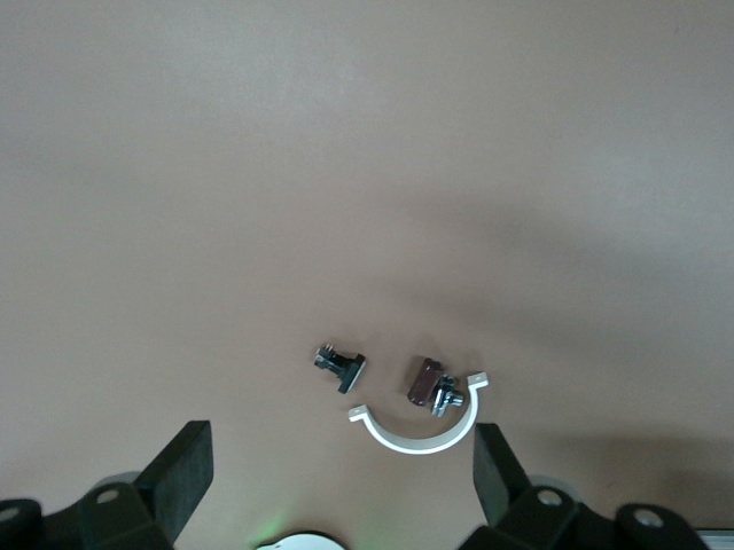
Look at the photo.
[request] What depth would a depth sensor at the camera report for the surface at [48, 160]? Measure in millimeters.
[reply] 564 mm.
[request] What depth would a depth sensor at the camera report for the white clip @ [420, 446]? Measure in millimeters.
[reply] 637 mm.
[request] What depth would a depth sensor at the camera report for the surface at [282, 408]? Measure in millimeters.
[reply] 650 mm.
[request] What depth would a depth sensor at the camera report for the surface at [700, 78]? Measure in millimeters.
[reply] 494 mm.
[request] What depth would a depth sensor at the camera report for the surface at [617, 280]? Measure in millimeters.
[reply] 566 mm.
[request] What depth would a depth sensor at the camera report for the surface at [453, 282]? Measure in millimeters.
[reply] 579 mm.
[request] Is the surface at [329, 41] located more distant from the camera compared to the surface at [427, 444]? Write 1 for yes and 0 for no.
[reply] 0
